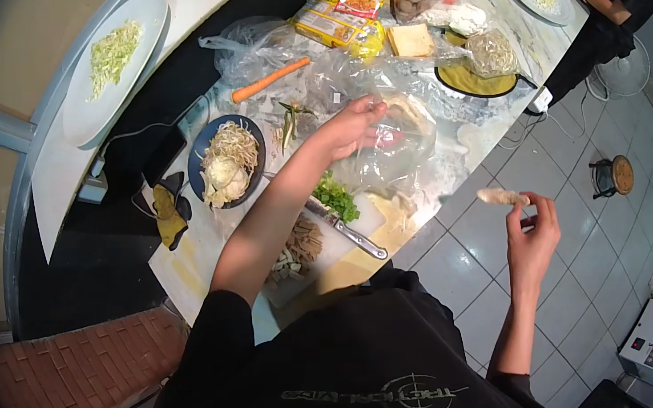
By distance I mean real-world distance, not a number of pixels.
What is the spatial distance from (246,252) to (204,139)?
353mm

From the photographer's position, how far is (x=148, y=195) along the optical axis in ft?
2.02

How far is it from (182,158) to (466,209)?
4.246ft

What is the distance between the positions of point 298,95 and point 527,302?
583 mm

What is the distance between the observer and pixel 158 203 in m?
0.59

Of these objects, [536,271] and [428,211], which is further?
[428,211]

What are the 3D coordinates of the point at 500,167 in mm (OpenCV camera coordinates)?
(933, -186, 1261)

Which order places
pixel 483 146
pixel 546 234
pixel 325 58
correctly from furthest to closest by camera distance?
pixel 325 58 > pixel 483 146 > pixel 546 234

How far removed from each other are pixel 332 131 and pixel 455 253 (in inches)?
47.31

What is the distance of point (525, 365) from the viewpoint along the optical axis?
285mm

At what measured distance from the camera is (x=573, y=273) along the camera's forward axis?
3.735 ft

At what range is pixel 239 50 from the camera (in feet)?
1.64

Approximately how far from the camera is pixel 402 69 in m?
0.53

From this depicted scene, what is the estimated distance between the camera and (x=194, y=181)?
55.5cm

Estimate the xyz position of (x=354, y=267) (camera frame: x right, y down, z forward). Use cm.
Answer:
(5.2, 12.6, 52.6)

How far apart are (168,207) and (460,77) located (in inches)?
28.83

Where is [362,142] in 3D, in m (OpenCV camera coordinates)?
(0.054, -0.093, 0.406)

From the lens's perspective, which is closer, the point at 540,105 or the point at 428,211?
the point at 428,211

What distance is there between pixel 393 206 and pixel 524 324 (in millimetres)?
327

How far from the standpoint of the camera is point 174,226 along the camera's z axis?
1.874 ft

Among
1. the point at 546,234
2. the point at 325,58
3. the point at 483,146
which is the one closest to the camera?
the point at 546,234

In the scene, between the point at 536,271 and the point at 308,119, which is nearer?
the point at 536,271

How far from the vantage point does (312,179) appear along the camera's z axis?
1.202 ft
